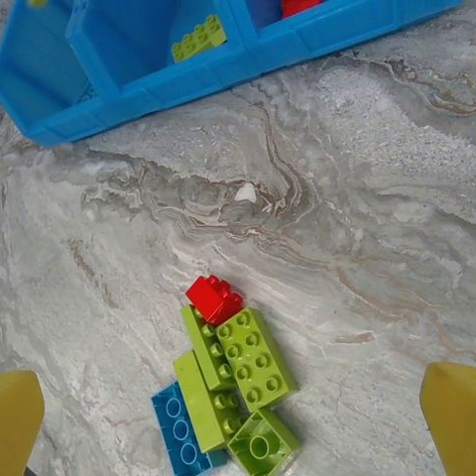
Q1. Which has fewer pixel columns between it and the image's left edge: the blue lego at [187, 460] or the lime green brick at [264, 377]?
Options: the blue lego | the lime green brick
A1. the blue lego

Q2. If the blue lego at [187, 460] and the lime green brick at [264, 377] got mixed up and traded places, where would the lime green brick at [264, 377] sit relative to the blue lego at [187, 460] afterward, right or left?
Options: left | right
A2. left

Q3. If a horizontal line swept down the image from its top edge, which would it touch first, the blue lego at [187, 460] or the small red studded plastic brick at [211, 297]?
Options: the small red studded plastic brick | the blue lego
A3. the small red studded plastic brick

